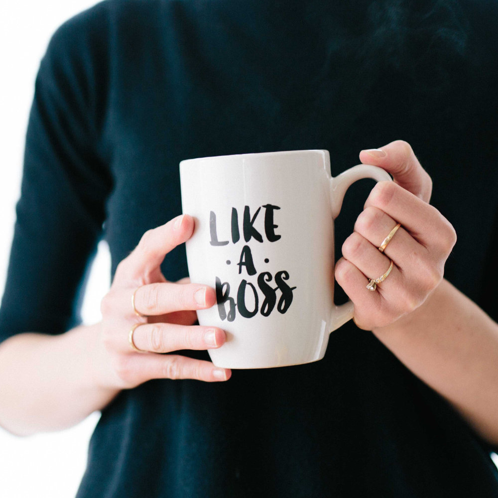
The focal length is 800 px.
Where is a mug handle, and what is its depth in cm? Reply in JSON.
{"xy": [335, 210], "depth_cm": 46.6}
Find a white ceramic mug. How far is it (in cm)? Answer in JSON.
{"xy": [267, 252], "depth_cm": 44.7}
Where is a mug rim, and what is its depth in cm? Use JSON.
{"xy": [255, 154], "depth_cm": 43.6}
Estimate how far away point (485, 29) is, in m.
0.62
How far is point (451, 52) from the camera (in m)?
0.61
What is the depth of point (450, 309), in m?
0.53
